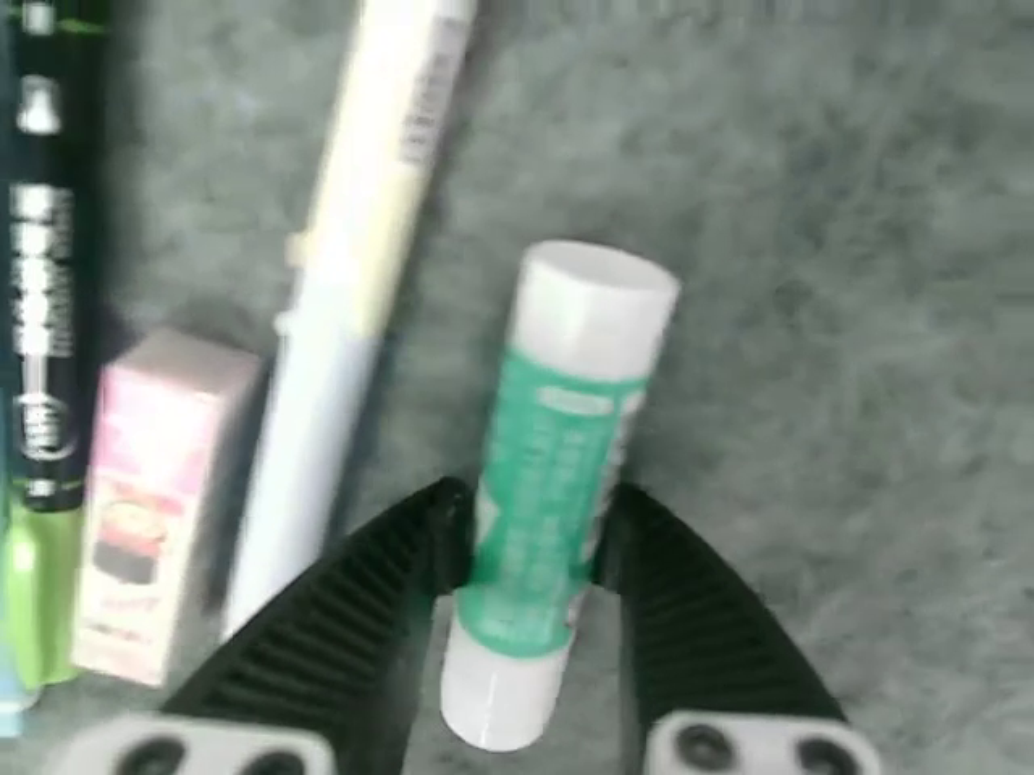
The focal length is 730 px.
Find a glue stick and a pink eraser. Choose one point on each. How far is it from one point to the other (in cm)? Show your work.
Glue stick: pixel (566, 420), depth ≈ 9.6 cm
Pink eraser: pixel (152, 485), depth ≈ 10.6 cm
Offset in the image plane ≈ 6.0 cm
Depth offset = 10.6 - 9.6 = 1.0 cm
Distance = √(offset in the image plane² + depth offset²) = √(6.0² + 1.0²) = 6.1 cm
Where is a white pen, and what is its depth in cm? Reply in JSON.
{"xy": [380, 209], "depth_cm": 9.0}
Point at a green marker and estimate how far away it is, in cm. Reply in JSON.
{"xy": [49, 289], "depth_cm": 10.1}
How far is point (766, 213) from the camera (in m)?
0.097
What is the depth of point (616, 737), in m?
0.141
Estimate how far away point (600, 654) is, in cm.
13.2
